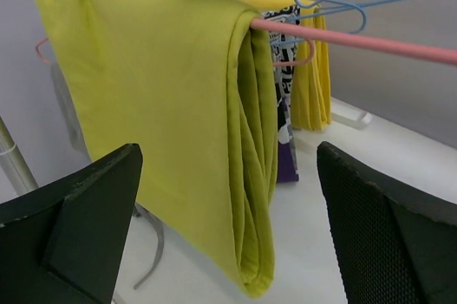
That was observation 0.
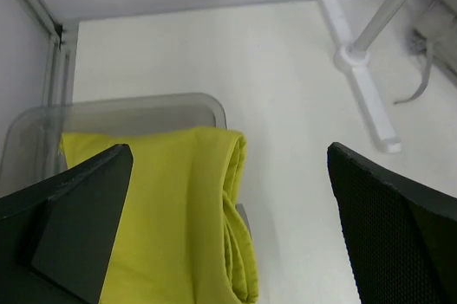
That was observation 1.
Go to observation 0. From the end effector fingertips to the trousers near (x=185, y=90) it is 7.2 centimetres.
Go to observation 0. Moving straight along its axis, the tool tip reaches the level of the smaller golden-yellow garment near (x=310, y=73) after 31.4 centimetres.
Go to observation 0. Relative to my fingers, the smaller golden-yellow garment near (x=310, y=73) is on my right.
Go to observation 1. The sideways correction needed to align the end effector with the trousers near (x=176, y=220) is 6.4 centimetres left.
